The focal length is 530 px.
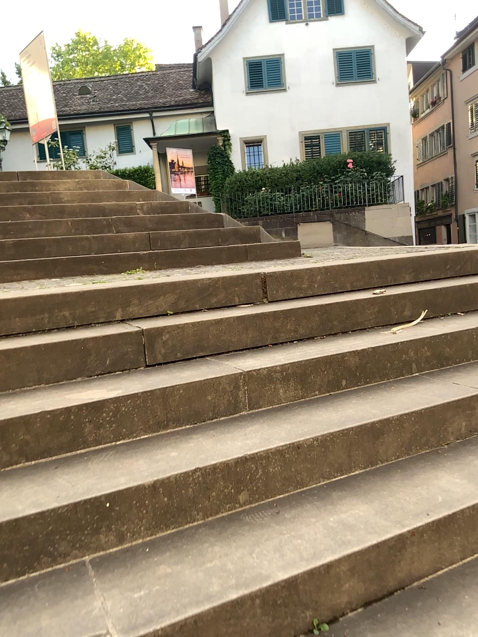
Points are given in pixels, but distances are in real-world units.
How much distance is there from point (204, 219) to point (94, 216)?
944 mm

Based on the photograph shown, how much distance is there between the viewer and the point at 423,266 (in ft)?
9.48

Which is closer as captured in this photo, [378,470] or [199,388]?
[378,470]

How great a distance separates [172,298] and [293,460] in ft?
3.43

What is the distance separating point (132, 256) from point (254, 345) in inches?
76.5

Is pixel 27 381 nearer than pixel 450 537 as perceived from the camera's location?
No

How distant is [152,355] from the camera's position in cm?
201

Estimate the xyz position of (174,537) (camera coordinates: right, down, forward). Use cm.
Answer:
(-16, 56, 133)

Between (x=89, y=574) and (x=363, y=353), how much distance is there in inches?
49.8

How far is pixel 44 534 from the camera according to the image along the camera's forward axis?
123cm

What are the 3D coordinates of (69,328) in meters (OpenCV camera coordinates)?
(-0.67, 0.07, 2.11)

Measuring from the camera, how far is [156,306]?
7.50 feet

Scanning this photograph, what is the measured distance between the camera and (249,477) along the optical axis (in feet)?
4.81

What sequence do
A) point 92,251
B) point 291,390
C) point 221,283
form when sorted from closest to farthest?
point 291,390, point 221,283, point 92,251

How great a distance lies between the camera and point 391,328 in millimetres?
2328

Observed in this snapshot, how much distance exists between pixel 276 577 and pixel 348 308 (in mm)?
1497

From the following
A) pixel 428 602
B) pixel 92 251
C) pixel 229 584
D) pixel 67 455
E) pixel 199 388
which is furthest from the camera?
pixel 92 251

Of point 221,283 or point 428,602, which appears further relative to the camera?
point 221,283

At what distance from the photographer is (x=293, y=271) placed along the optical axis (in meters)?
2.69

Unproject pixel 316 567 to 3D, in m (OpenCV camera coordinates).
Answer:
(0.17, 0.56, 1.16)

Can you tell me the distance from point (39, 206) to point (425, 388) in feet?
12.1

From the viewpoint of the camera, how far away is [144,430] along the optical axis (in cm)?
166

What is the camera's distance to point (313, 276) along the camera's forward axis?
8.79 ft
